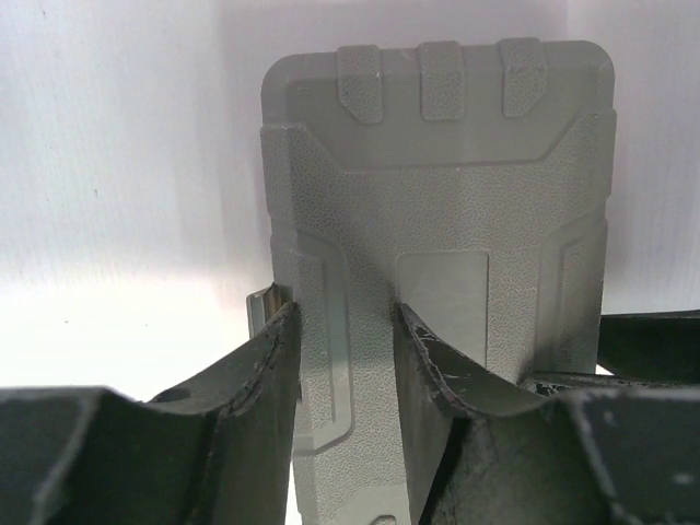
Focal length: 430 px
Prompt: Say which is more distant from the camera: the surface at (x=337, y=111) or the surface at (x=596, y=490).
A) the surface at (x=337, y=111)
B) the surface at (x=596, y=490)
Response: A

Prompt: I want to know how far the small latch located at (x=259, y=308) is from the camera.
A) 0.318 metres
B) 0.150 metres
Response: B

Prompt: Judge whether the surface at (x=220, y=76) lies more than 0.1 metres away from the camera.
A) Yes
B) No
Response: A

Prompt: The surface at (x=224, y=243) closer than the surface at (x=580, y=162)?
A) Yes
B) No
Response: B

Prompt: Let me know the depth of the surface at (x=544, y=159).
A) 0.031 metres
B) 0.138 metres
C) 0.065 metres
Response: B

Prompt: I need the actual distance from the surface at (x=310, y=328) to the small latch located at (x=259, y=308), not the on-screen one.
A) 0.040 metres
B) 0.019 metres
Response: B

Prompt: Find the distance between the surface at (x=310, y=328) and the camera.
A) 0.082 metres
B) 0.271 metres
C) 0.149 metres
Response: C

Prompt: The surface at (x=224, y=243) and the surface at (x=596, y=490): distance?
A) 0.096 metres
B) 0.178 metres
C) 0.052 metres
Response: B

